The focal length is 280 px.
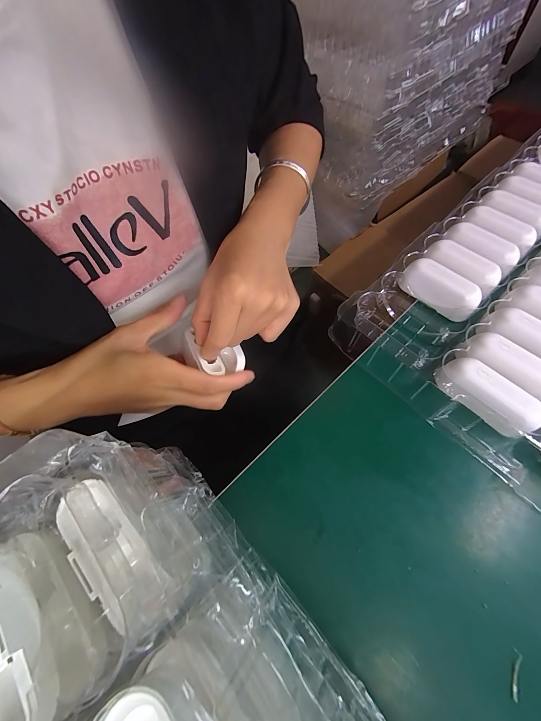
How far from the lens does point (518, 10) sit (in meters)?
0.663

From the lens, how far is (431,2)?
475 millimetres

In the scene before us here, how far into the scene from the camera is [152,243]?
0.704 feet

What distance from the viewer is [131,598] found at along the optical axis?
112mm

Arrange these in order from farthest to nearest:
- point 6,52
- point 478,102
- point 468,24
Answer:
point 478,102 → point 468,24 → point 6,52

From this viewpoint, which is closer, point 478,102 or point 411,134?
point 411,134

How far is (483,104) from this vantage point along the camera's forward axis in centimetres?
85.0

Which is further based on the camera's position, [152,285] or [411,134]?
[411,134]

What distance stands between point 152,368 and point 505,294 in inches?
11.32

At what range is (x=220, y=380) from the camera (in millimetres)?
228

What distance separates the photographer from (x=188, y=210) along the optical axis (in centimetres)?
22.3

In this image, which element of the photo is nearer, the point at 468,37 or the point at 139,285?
the point at 139,285

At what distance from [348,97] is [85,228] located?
726 millimetres

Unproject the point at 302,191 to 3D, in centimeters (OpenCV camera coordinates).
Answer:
(3.3, -17.2, 28.1)

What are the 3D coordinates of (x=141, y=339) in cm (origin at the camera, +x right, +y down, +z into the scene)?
(-10.7, -1.8, 22.9)

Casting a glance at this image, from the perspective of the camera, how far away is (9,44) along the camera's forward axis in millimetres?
115

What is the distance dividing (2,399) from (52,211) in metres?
0.139

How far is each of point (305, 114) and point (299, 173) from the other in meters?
0.076

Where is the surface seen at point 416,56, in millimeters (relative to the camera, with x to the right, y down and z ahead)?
(285, -597, 541)

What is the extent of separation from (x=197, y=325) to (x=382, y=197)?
0.786m

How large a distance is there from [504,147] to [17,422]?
51.80 inches

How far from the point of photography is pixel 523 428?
174 millimetres

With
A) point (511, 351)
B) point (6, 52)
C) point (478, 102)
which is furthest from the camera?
point (478, 102)
